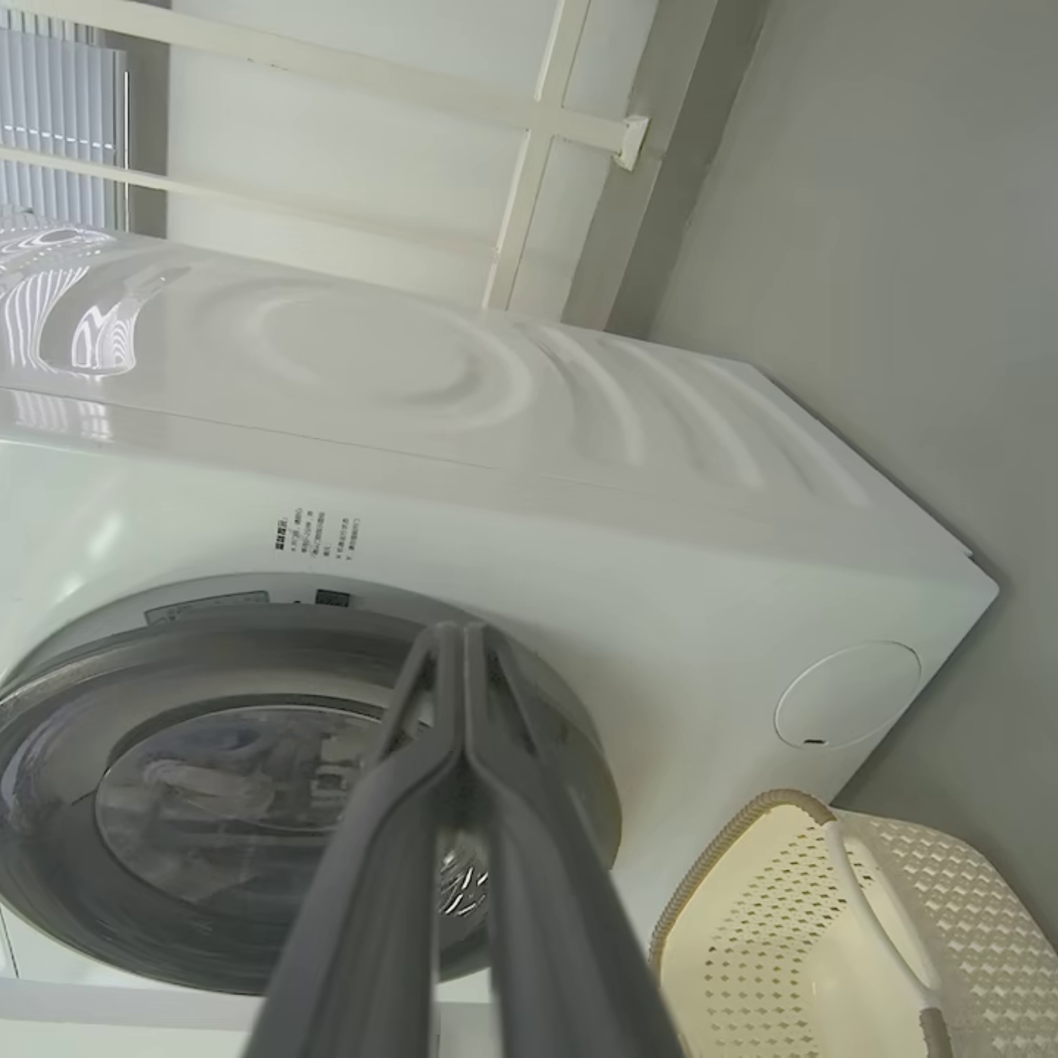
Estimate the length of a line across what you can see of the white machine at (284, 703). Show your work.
Actual span ~ 61.3 cm
Edge pixels: (232, 991), (361, 284)
Apparent span = sqrt((361 - 232)**2 + (991 - 284)**2) = 719 px
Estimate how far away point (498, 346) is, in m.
0.625
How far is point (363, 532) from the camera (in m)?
0.398
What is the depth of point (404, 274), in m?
1.130
